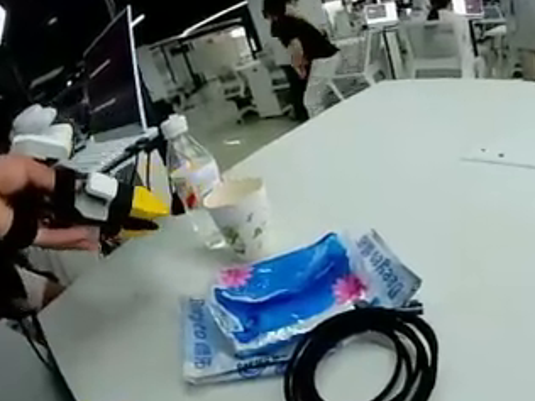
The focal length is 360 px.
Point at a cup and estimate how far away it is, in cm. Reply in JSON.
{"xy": [232, 208], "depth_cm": 37.6}
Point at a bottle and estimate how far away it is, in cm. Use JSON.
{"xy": [190, 166], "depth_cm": 40.7}
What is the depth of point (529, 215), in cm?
33.2
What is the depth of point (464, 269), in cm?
30.3
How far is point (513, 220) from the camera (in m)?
0.33
